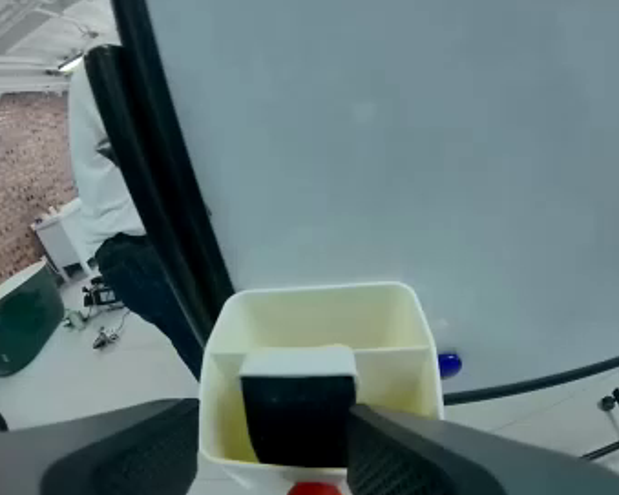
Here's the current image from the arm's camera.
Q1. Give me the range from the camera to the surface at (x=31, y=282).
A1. I'd estimate 148.6 centimetres.

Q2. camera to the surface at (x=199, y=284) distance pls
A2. Approximately 16.6 centimetres.

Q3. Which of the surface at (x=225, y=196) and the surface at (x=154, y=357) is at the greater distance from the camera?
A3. It would be the surface at (x=154, y=357).

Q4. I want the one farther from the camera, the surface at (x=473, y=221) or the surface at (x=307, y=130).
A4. I'd go with the surface at (x=473, y=221).

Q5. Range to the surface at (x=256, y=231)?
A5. Its depth is about 15.8 centimetres.

